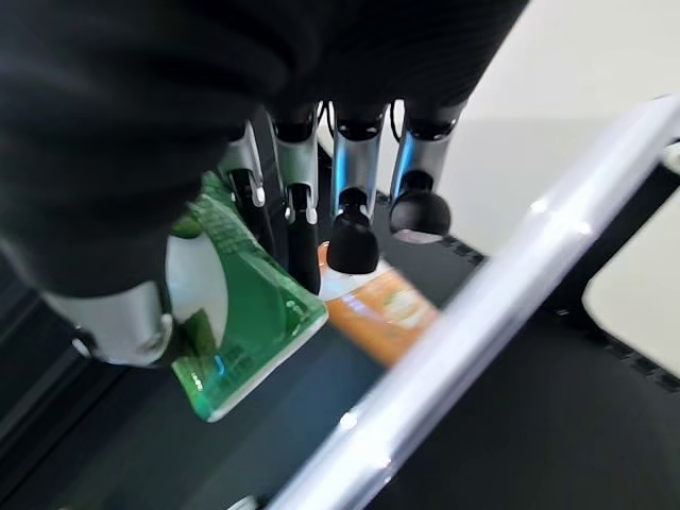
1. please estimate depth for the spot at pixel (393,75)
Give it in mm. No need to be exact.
70 millimetres
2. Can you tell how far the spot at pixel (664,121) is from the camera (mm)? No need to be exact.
251 millimetres
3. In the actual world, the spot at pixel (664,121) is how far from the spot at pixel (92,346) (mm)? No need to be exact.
383 millimetres
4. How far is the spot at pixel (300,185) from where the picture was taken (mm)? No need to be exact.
137 millimetres
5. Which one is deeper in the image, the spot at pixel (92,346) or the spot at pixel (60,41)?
The spot at pixel (92,346)
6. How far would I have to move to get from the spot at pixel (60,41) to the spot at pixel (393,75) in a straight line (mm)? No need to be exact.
57 millimetres
